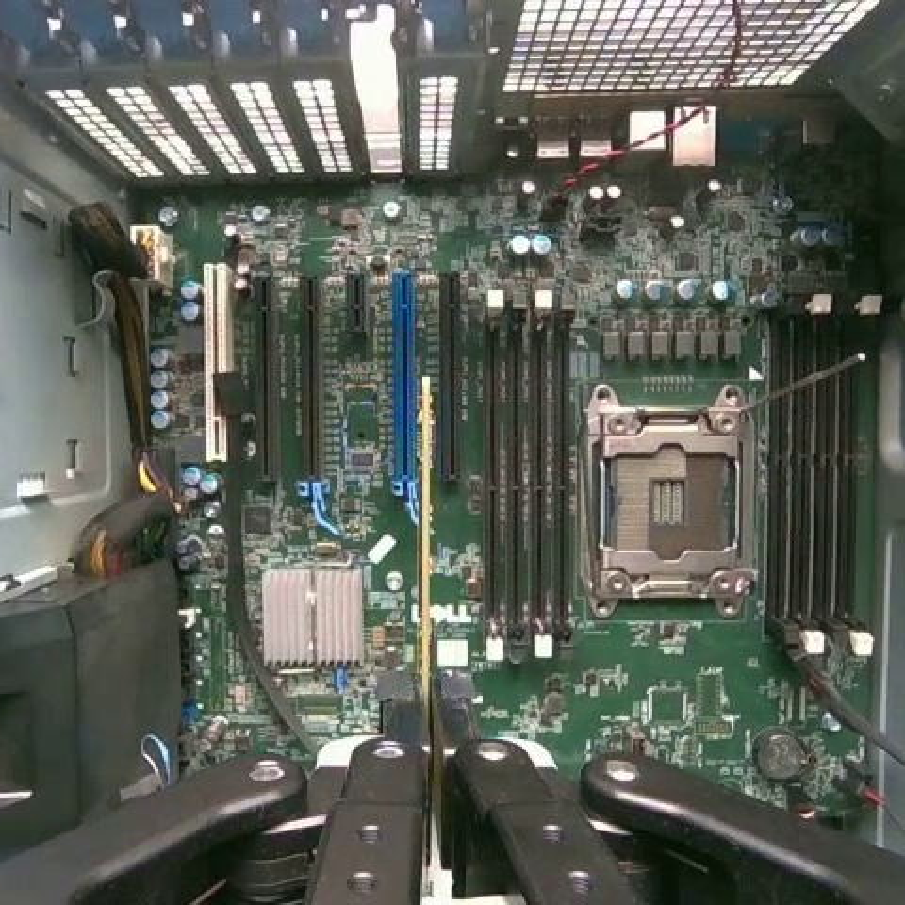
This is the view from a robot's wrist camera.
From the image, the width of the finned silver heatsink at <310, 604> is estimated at 4.4 cm.
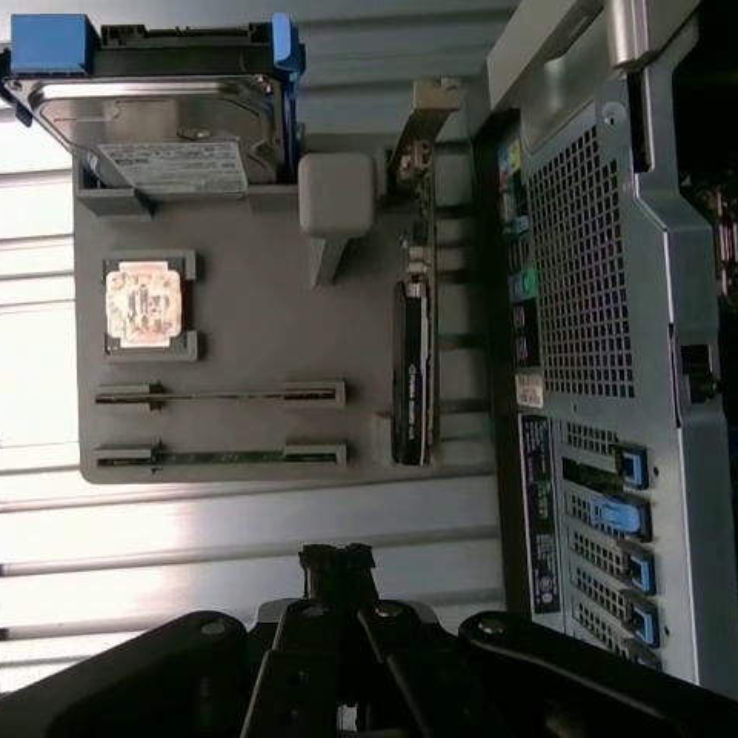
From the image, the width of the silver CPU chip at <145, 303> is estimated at 4.4 cm.
